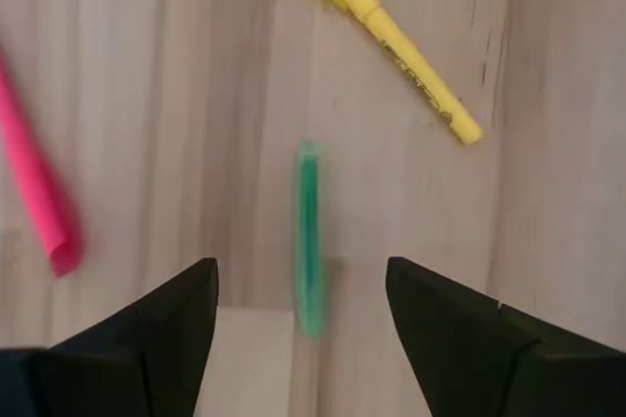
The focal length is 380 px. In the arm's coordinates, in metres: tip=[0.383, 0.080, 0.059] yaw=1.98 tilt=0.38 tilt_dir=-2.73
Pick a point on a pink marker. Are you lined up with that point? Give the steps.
Pink marker: pixel (49, 204)
Going straight down, the gripper lands at: (294, 257)
Offset right in the image: about -0.107 m
Offset up in the image: about 0.025 m
Image right, in the arm's axes = (cos(yaw), sin(yaw)) = (cos(1.98), sin(1.98)) = (-0.398, 0.917)
Image up, in the arm's axes = (-sin(yaw), cos(yaw)) = (-0.917, -0.398)
Move = offset right * image right + offset up * image up = -0.107 * (-0.398, 0.917) + 0.025 * (-0.917, -0.398) = (0.020, -0.108) m
Target = tip + move = (0.383, 0.080) + (0.020, -0.108) = (0.403, -0.028) m
Length of the move = sqrt(0.020^2 + (-0.108)^2) = 0.110 m
Lined up (within 0.02 m)? 0.110 >= 0.02, so no
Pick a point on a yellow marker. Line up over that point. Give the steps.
Yellow marker: pixel (435, 85)
Going straight down, the gripper lands at: (294, 257)
Offset right in the image: about 0.063 m
Offset up in the image: about 0.078 m
Image right, in the arm's axes = (cos(yaw), sin(yaw)) = (cos(1.98), sin(1.98)) = (-0.398, 0.917)
Image up, in the arm's axes = (-sin(yaw), cos(yaw)) = (-0.917, -0.398)
Move = offset right * image right + offset up * image up = 0.063 * (-0.398, 0.917) + 0.078 * (-0.917, -0.398) = (-0.097, 0.027) m
Target = tip + move = (0.383, 0.080) + (-0.097, 0.027) = (0.286, 0.107) m
Length of the move = sqrt((-0.097)^2 + 0.027^2) = 0.101 m
Lined up already (within 0.02 m)? 0.101 >= 0.02, so no
